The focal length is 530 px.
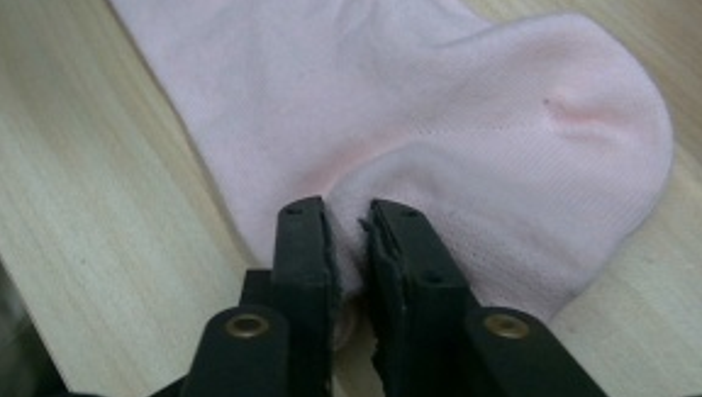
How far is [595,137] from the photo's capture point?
0.101 m

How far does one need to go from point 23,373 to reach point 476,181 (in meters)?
0.236

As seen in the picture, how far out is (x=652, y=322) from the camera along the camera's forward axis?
0.113 m

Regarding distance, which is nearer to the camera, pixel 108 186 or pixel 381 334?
pixel 381 334

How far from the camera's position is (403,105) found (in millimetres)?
103

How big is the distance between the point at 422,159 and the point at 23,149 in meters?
0.099

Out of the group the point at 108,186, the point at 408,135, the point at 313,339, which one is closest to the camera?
the point at 313,339

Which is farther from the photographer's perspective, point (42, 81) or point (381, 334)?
point (42, 81)

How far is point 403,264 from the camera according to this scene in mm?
77

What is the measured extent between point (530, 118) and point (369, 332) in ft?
0.164

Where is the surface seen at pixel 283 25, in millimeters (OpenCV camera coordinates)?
(-15, -38, 117)

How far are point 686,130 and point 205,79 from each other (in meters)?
0.112

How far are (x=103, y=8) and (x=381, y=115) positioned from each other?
0.089 meters

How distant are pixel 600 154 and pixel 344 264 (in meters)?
0.050

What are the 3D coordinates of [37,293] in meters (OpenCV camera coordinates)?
(-0.071, 0.022, 0.114)

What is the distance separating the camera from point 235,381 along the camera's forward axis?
2.25 inches

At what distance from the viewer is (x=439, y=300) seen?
7.2cm

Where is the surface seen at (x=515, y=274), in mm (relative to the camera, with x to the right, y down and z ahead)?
(27, 12, 89)

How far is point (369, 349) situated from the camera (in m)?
0.099

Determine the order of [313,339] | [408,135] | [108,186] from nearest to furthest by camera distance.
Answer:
[313,339]
[408,135]
[108,186]

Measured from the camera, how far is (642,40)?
0.443 ft

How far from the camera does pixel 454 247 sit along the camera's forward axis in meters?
0.091

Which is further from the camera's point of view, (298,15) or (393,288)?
(298,15)
